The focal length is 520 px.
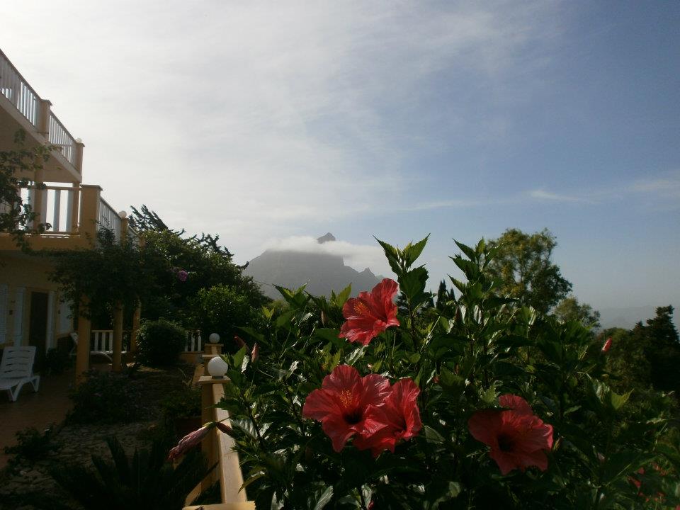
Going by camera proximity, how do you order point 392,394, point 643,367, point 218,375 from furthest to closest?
point 643,367, point 218,375, point 392,394

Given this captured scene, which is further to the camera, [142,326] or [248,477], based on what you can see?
[142,326]

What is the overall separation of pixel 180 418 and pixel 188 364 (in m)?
6.60

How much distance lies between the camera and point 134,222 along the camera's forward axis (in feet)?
92.7

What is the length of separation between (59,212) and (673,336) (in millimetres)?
19769

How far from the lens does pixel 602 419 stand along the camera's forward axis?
848 millimetres

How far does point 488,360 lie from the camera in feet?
3.29

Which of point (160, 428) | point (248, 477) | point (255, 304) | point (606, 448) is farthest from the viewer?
point (255, 304)

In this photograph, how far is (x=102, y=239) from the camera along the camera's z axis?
10406mm

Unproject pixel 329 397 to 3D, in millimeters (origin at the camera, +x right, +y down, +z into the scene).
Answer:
(-21, 274, 995)

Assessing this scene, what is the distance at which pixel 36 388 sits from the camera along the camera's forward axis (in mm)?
10141

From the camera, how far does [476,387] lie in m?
1.04

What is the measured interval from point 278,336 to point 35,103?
1179cm

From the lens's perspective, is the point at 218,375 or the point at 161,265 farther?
the point at 161,265

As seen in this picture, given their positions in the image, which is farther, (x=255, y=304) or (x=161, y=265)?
(x=255, y=304)

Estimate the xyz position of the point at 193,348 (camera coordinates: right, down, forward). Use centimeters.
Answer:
(-406, 259, 1441)

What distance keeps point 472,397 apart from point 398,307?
335 millimetres

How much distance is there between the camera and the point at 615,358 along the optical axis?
23.2 feet

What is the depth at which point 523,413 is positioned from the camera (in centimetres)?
89

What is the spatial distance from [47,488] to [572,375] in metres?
5.84

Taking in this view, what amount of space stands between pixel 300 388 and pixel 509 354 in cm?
47

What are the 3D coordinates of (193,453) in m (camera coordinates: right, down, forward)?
(-0.76, 1.04, 2.71)

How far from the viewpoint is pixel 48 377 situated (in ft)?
39.4
